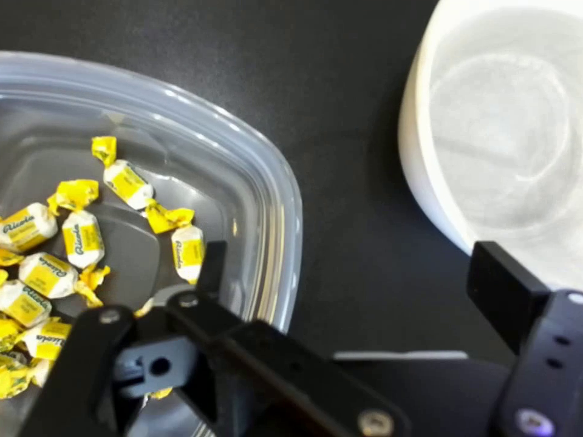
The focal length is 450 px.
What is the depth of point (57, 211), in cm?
22.0
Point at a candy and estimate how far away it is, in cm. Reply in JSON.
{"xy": [26, 301], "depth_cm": 20.9}
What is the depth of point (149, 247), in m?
0.229
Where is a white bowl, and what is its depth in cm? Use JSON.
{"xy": [507, 121], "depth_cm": 24.9}
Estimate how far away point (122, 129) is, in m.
0.217
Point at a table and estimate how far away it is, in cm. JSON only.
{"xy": [350, 121], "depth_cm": 24.7}
